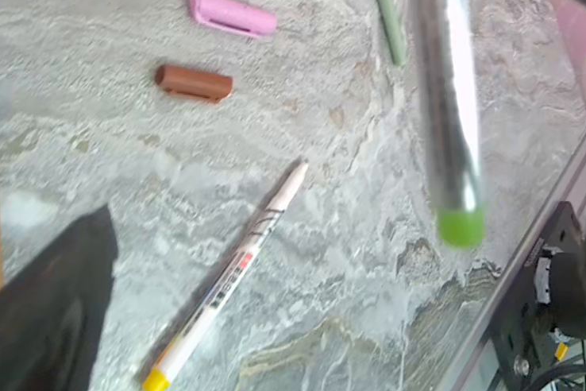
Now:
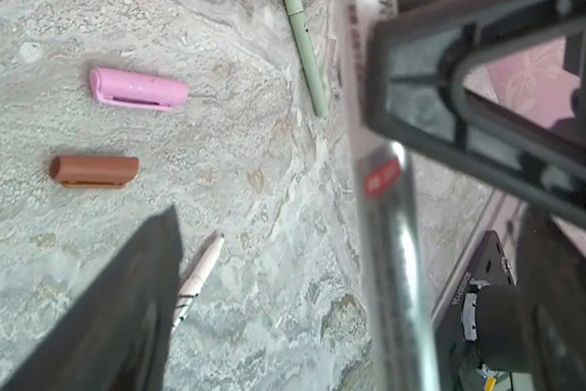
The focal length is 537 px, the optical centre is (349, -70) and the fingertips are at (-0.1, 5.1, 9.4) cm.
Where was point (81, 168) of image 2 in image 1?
[182, 79]
